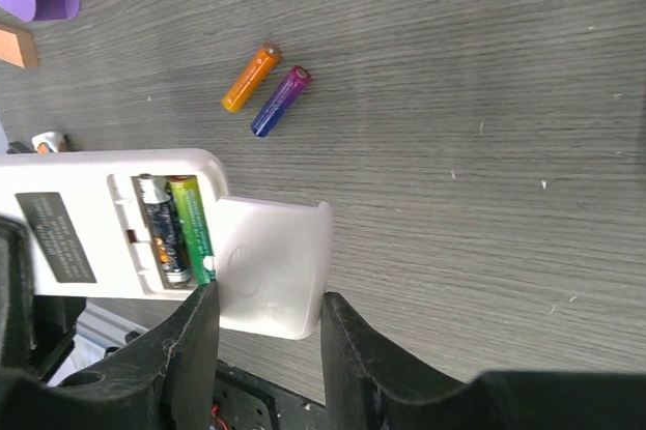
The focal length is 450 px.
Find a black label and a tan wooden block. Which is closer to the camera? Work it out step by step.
Black label: pixel (44, 209), depth ≈ 14.4 cm
Tan wooden block: pixel (4, 41), depth ≈ 36.0 cm
Compare the depths: 14.4 < 36.0
Answer: black label
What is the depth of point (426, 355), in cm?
24.1
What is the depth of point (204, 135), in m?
0.28
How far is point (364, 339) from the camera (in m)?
0.10
